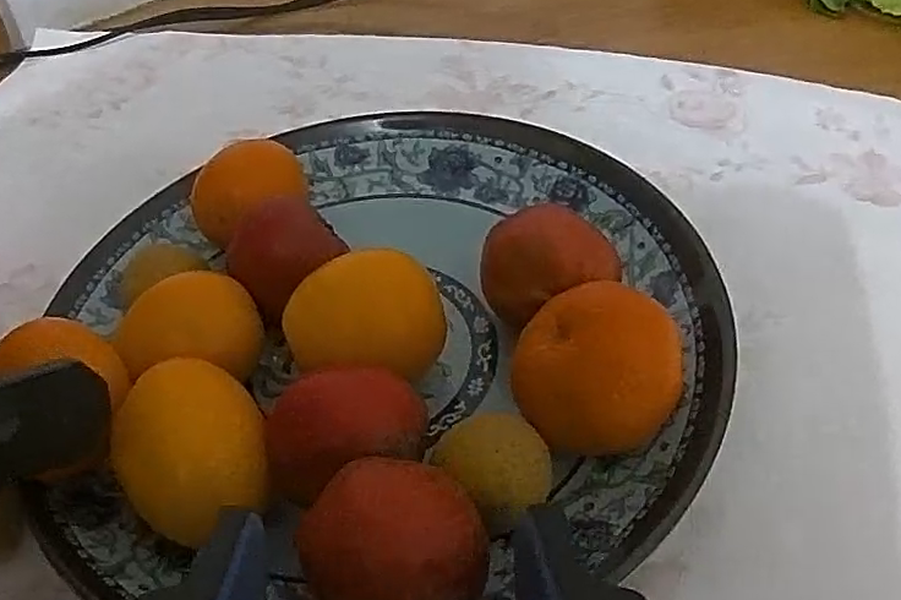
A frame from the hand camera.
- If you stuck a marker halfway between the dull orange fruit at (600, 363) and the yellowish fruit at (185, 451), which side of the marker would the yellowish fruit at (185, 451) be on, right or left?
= left
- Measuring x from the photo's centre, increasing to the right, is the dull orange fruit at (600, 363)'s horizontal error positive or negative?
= positive
